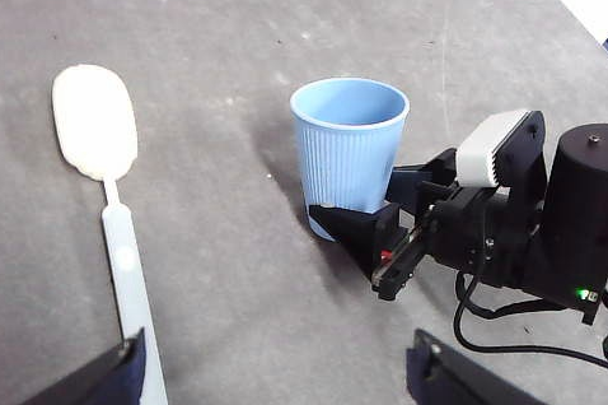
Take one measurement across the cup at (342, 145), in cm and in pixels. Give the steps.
Physical size ≈ 7.2 cm
Endpoints: (297, 145), (398, 145)
Size in pixels = 398 − 297 = 101 px
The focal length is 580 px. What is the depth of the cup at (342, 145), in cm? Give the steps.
Distance from the camera = focal length × physical size ÷ size in pixels = 580 × 7.2 ÷ 101 = 41.3 cm
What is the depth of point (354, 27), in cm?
69.2
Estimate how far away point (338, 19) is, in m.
0.688
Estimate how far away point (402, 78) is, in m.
0.664
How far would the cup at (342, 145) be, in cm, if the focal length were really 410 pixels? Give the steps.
Distance from the camera = focal length × physical size ÷ size in pixels = 410 × 7.2 ÷ 101 = 29.2 cm
